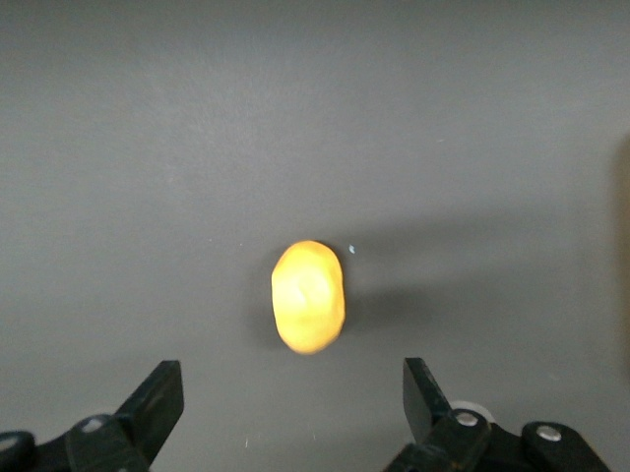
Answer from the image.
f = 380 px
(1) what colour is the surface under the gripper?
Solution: The surface is grey.
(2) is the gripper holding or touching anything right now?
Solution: Nothing, it's empty.
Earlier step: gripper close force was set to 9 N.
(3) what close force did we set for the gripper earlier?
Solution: 9 N
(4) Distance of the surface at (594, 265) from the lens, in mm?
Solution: 351 mm
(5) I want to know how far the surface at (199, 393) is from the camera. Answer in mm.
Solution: 363 mm
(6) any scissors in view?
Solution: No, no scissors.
